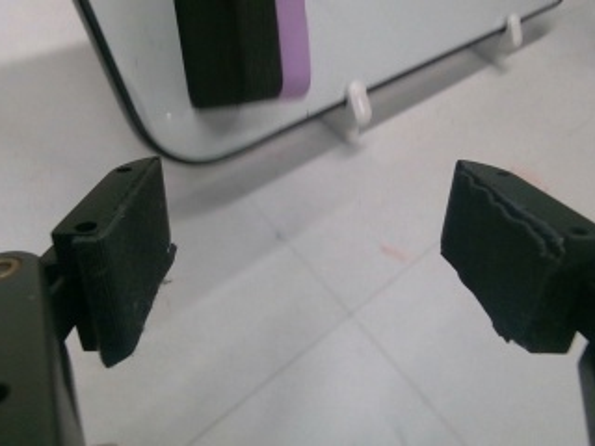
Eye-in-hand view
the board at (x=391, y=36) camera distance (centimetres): 23.1
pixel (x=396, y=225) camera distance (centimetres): 21.2
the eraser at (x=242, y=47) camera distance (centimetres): 14.1
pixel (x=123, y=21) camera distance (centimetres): 14.8
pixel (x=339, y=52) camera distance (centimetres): 21.0
